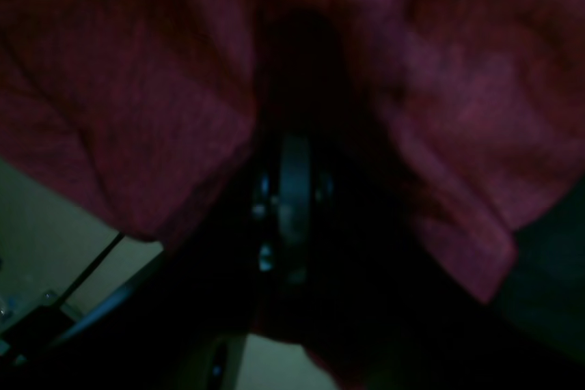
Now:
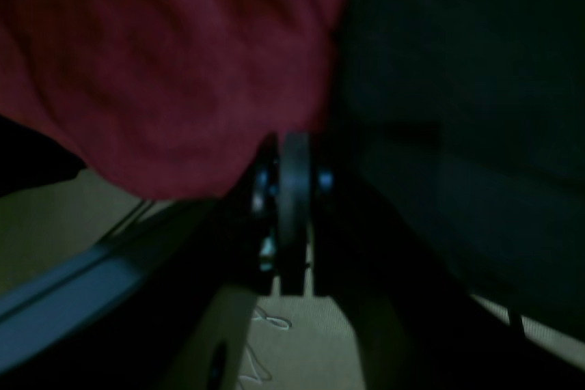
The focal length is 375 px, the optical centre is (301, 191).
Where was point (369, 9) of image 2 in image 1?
[579, 229]
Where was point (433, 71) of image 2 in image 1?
out of view
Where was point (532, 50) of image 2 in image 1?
out of view
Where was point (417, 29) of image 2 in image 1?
out of view
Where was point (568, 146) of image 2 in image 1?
out of view
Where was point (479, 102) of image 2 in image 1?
out of view
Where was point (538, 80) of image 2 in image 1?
out of view
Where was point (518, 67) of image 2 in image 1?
out of view
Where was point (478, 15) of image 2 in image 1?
out of view
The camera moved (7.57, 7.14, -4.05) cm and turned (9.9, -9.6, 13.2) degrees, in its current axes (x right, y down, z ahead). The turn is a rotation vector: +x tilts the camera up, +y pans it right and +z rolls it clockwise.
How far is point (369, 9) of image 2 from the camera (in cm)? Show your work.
Match in image 1: (579, 229)
Lens distortion: small
Without the rotation = (579, 229) rotated by (-9.9, 9.6, -13.2) degrees = (708, 222)
Shift in x = 708 − 369 = 339 px
Pixels from centre = 708 − 301 = 407 px
Depth = (focal length × move right − pixels from centre × move ahead) / shift = (375 × 7.57 − 407 × (-4.05)) / 339 = (2838.75 − (-1648.35)) / 339 = 4487.1 / 339 = 13.2 cm
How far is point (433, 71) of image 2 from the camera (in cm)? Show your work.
Match in image 1: out of view, so can't triangulate
Estimated depth ≈ 13.1 cm
